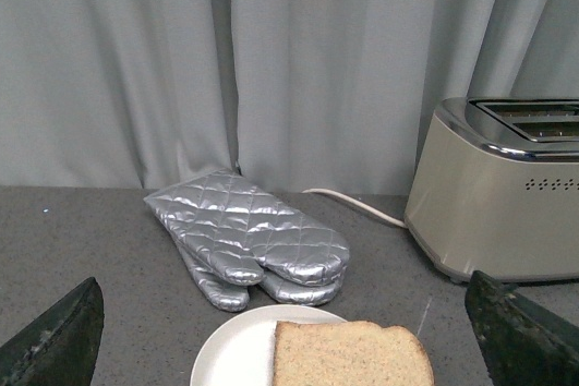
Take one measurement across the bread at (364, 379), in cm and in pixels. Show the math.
Real size ≈ 14.1 cm
Opposite edges: (273, 379), (433, 379)
Apparent size = 433 − 273 = 160 px
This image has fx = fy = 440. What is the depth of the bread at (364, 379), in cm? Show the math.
Depth = focal length × real size / apparent size = 440 × 14.1 / 160 = 38.8 cm
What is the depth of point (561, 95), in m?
0.61
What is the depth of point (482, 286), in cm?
9.2
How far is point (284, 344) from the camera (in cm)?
42.3
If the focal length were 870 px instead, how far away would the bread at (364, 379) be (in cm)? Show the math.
Depth = focal length × real size / apparent size = 870 × 14.1 / 160 = 76.7 cm
